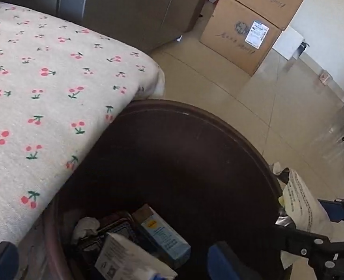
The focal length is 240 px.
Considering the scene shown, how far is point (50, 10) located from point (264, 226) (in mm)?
535

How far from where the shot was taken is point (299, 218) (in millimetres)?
167

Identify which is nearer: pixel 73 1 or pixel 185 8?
pixel 73 1

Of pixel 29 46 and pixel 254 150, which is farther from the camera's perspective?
pixel 254 150

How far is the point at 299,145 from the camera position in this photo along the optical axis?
0.981m

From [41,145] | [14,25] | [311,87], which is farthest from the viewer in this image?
[311,87]

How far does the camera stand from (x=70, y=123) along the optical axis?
0.169 meters

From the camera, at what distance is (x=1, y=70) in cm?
18.3

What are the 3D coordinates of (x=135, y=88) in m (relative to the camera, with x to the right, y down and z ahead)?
(-0.033, -0.049, 0.226)

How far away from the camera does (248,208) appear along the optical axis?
300 mm

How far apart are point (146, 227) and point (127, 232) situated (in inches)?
1.37

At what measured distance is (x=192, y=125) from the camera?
29.8cm

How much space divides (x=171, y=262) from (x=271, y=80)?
1.223 m

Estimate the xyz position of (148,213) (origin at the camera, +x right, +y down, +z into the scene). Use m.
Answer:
(-0.039, 0.129, 0.411)

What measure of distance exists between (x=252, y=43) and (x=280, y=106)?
32.4cm

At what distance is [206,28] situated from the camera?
1131mm

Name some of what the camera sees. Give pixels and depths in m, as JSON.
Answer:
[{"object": "dark brown round trash bin", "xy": [202, 127], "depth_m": 0.299}]

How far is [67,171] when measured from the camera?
14.8cm
